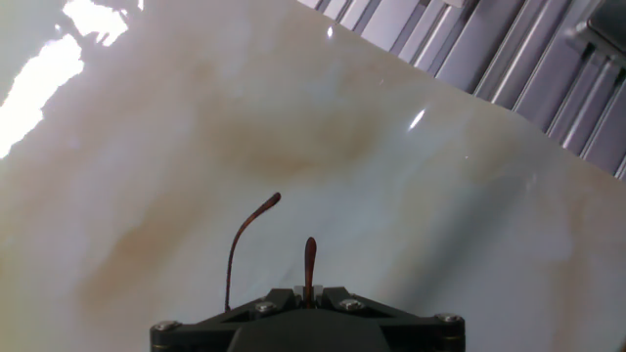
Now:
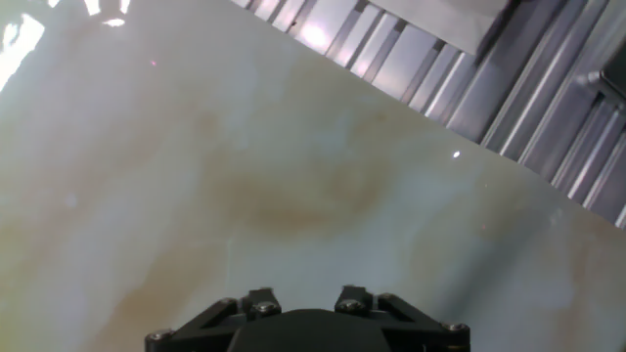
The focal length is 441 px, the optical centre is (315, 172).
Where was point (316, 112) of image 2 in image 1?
[306, 64]
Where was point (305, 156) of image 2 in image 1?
[296, 106]
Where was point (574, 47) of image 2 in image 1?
[563, 0]
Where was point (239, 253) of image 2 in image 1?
[231, 199]
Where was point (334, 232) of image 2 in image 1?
[324, 179]
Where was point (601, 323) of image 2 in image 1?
[603, 275]
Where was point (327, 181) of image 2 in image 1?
[317, 129]
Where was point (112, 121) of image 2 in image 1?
[112, 72]
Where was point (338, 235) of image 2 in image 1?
[329, 182]
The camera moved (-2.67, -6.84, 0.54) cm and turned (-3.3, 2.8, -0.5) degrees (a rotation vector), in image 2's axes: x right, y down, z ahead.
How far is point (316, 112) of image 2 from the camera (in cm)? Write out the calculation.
Same point in image 1: (306, 64)
Lens distortion: small
Without the rotation = (306, 64) rotated by (3.3, -2.8, 0.5) degrees = (285, 36)
Parallax in y = 36 - 112 = -76 px
Pixels from centre = 36 - 172 = -136 px
Depth = (focal length * move down - pixels from centre * move ahead) / parallax = (441 * (-6.84) - (-136) * 0.54) / (-76) = (-3016.44 - (-73.44)) / (-76) = -2943 / (-76) = 38.7 cm
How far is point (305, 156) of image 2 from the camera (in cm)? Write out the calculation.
Same point in image 1: (296, 106)
Lens distortion: small
Without the rotation = (296, 106) rotated by (3.3, -2.8, 0.5) degrees = (275, 79)
Parallax in y = 79 - 156 = -77 px
Pixels from centre = 79 - 172 = -93 px
Depth = (focal length * move down - pixels from centre * move ahead) / parallax = (441 * (-6.84) - (-93) * 0.54) / (-77) = (-3016.44 - (-50.22)) / (-77) = -2966.22 / (-77) = 38.5 cm
